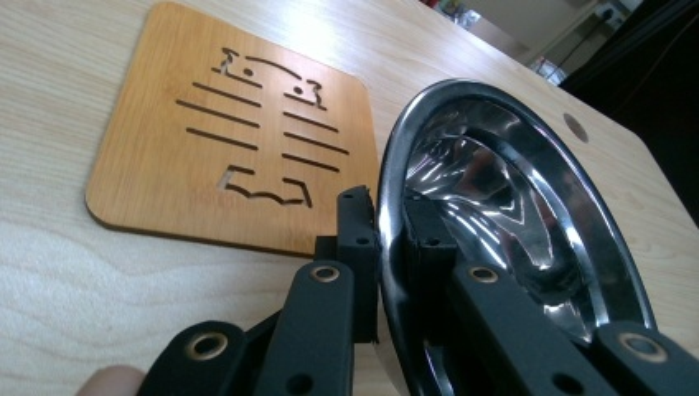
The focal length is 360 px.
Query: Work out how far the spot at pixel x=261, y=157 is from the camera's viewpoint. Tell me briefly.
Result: Estimated at 18.1 centimeters.
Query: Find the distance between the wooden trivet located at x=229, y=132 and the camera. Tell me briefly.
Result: Somewhere near 17.9 centimeters.
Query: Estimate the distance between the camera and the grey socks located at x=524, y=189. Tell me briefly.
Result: No grey socks in view, so I can't say.
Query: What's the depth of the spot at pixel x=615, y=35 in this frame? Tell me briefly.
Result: About 132.8 centimeters from the camera.
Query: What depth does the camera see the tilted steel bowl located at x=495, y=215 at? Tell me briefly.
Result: It's about 18.7 centimeters away.
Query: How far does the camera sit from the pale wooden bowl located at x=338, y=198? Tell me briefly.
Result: I can't spot any pale wooden bowl.
